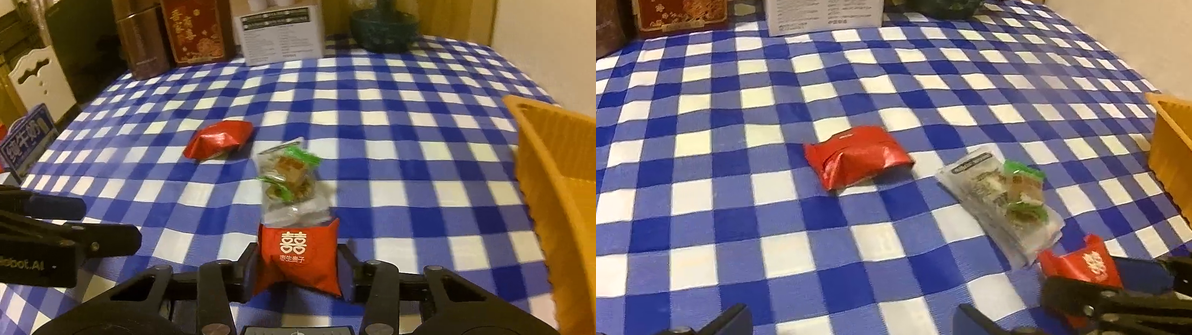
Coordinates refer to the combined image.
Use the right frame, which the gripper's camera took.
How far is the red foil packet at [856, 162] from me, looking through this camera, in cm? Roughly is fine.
Roughly 26 centimetres.

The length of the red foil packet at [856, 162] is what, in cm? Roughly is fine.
Roughly 6 centimetres.

